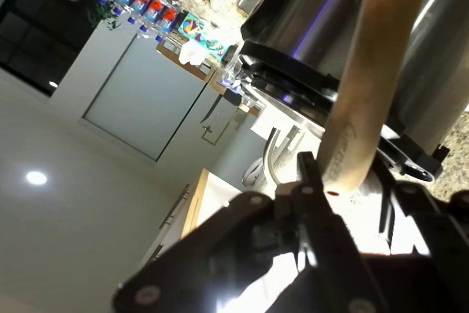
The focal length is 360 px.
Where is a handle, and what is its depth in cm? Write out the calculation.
Location: (371, 78)
Endpoints: (344, 68), (396, 86)
Span in the image = sqrt((396 - 344)^2 + (86 - 68)^2) = 55 px
Actual span ≈ 2.2 cm
Distance = focal length * actual span / span in the image = 360 * 2.2 / 55 = 14.4 cm
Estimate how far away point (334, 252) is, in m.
0.089
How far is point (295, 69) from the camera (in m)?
0.300
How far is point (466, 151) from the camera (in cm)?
60.8
